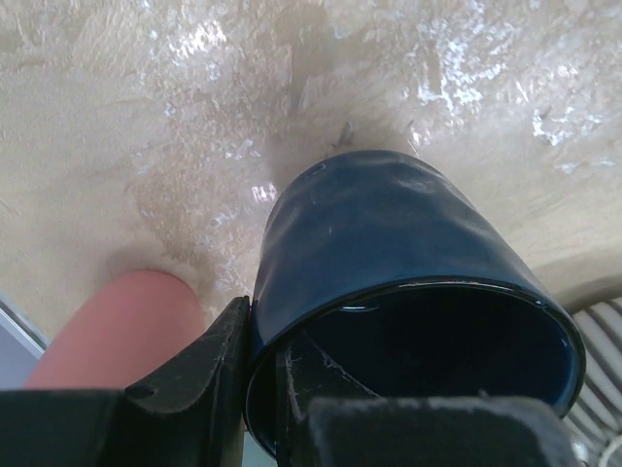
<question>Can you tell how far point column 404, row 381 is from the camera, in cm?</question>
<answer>15.8 centimetres.</answer>
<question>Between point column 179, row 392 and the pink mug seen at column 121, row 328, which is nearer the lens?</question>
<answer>Point column 179, row 392.</answer>
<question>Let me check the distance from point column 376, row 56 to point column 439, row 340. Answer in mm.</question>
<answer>116 millimetres.</answer>
